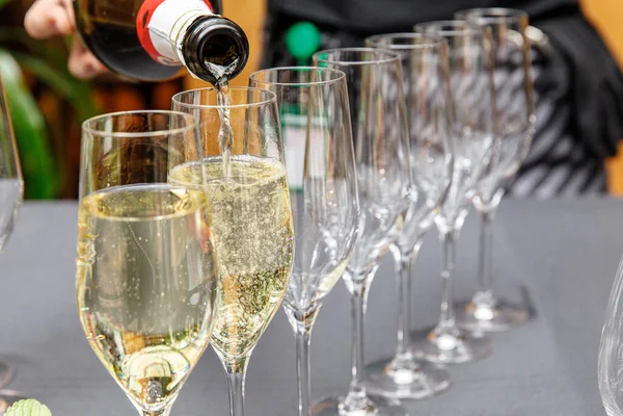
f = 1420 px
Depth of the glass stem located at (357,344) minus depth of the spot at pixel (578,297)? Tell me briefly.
Close to -12.8 cm.
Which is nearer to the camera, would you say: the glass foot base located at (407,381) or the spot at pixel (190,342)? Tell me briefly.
The spot at pixel (190,342) is the nearer one.
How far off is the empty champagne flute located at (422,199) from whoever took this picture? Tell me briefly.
It's about 88.2 cm away.
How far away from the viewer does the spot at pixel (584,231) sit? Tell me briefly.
Depth: 109.2 cm.
